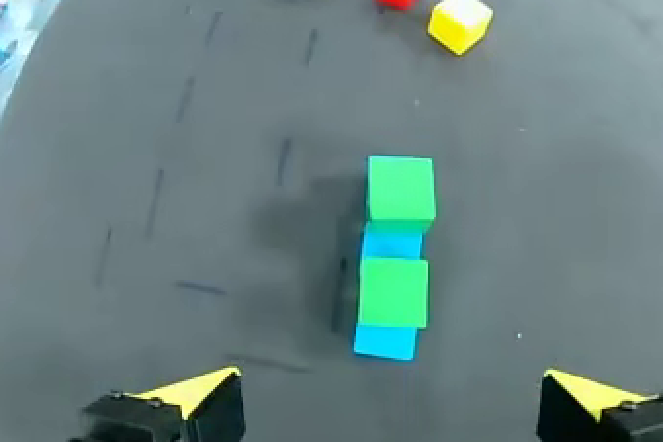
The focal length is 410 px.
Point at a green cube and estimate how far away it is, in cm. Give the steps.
Position in the image: (392, 284)
Edges: (360, 293), (427, 293)
Size in pixels = 427 - 360 = 67 px
Real size ≈ 2.9 cm
Depth = focal length · real size / size in pixels = 410 · 2.9 / 67 = 17.7 cm
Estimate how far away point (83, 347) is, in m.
0.21
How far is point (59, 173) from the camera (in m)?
0.24
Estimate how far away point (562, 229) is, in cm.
25.3
